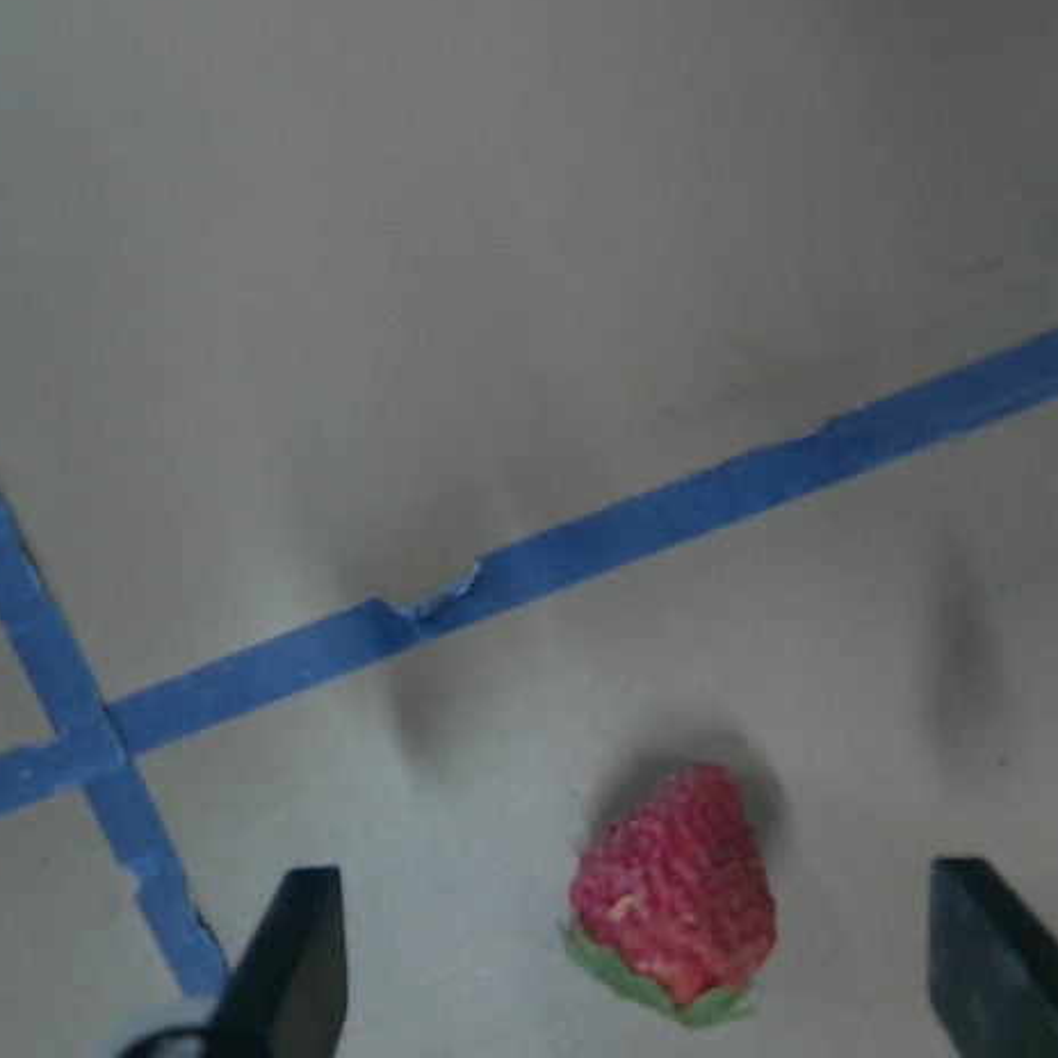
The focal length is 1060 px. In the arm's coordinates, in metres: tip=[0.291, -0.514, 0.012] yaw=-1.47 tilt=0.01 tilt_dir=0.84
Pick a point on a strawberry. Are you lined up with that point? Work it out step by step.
Strawberry: pixel (671, 888)
Going straight down, the gripper lands at: (631, 895)
Offset right in the image ≈ 0.006 m
Offset up in the image ≈ 0.003 m
Image right, in the arm's axes = (cos(yaw), sin(yaw)) = (cos(-1.47), sin(-1.47)) = (0.101, -0.995)
Image up, in the arm's axes = (-sin(yaw), cos(yaw)) = (0.995, 0.101)
Move = offset right × image right + offset up × image up = 0.006 × (0.101, -0.995) + 0.003 × (0.995, 0.101) = (0.004, -0.006) m
New position = tip + move = (0.291, -0.514) + (0.004, -0.006) = (0.295, -0.520) m
Length of the move = √(0.004² + (-0.006)²) = 0.007 m
Lined up (within 0.02 m)? 0.007 < 0.02, so yes
